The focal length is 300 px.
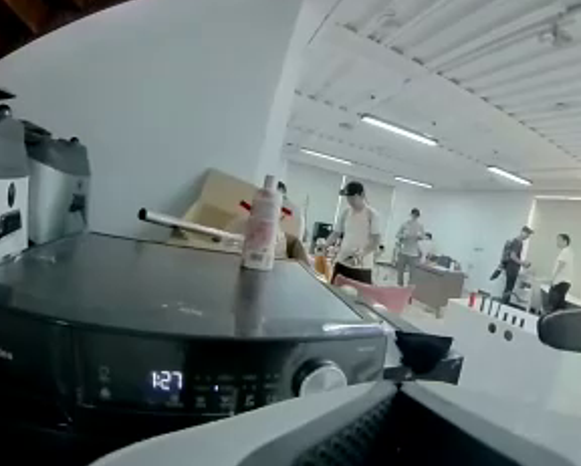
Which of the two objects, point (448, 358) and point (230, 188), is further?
point (230, 188)

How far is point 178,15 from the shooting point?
1544 millimetres

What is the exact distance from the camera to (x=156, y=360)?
326 mm

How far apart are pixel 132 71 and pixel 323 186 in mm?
5094

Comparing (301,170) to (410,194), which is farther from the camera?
(301,170)

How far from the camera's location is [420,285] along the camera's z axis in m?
4.478

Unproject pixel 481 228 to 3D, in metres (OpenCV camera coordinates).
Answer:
(3.216, -0.079, 4.525)

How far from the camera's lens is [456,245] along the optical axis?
4.807 m

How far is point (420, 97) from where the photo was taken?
3215 mm

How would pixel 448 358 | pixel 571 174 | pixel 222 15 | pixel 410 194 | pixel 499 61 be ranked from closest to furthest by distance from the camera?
pixel 448 358
pixel 222 15
pixel 499 61
pixel 571 174
pixel 410 194

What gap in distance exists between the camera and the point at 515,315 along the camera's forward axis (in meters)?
2.276

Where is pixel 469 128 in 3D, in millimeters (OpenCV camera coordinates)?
(2363, -1500, 3575)

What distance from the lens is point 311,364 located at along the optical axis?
1.218 feet

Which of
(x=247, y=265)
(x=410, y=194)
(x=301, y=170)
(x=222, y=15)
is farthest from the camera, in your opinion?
(x=301, y=170)

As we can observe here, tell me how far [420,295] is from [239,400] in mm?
4690

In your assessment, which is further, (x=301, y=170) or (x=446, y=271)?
(x=301, y=170)

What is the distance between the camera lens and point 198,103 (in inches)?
66.09

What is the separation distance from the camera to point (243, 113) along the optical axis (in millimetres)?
1765

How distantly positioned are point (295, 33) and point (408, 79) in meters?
1.551

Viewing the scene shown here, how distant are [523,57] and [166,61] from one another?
262.4cm

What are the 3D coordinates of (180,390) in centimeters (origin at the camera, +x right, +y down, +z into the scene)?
(-13.0, 17.1, 33.2)

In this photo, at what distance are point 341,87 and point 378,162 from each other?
193.0 centimetres

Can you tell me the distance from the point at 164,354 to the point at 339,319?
24.1 centimetres
